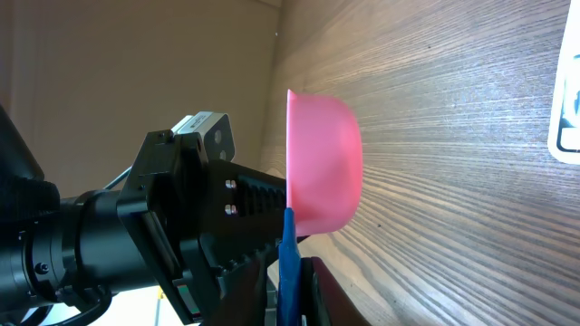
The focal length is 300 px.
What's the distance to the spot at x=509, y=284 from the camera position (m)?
0.206

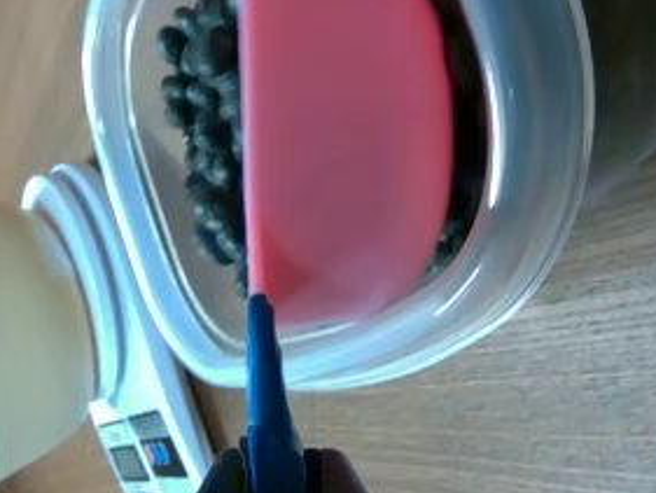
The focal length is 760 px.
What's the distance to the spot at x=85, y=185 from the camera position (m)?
0.420

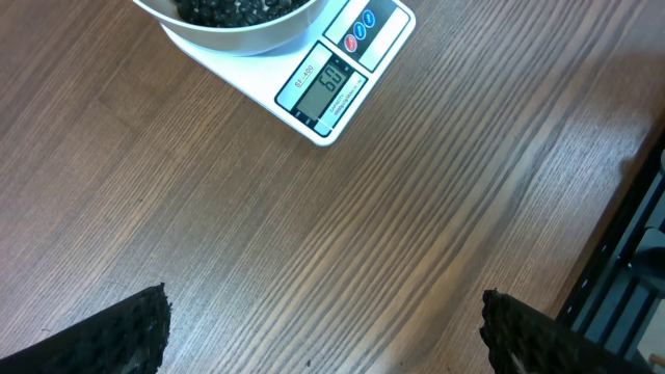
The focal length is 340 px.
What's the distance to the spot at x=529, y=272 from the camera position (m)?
0.306

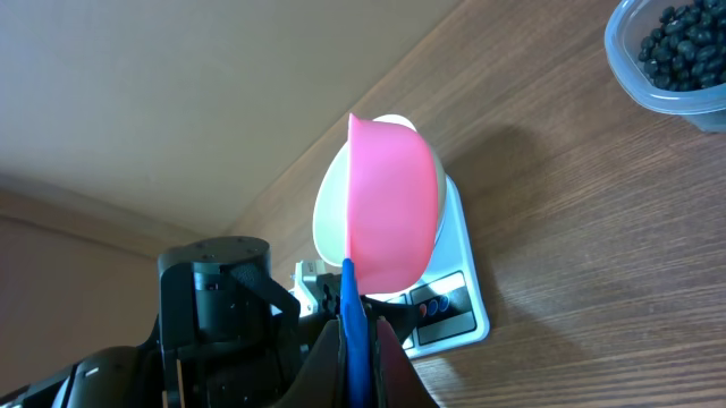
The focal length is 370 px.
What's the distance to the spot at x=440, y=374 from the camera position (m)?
0.345

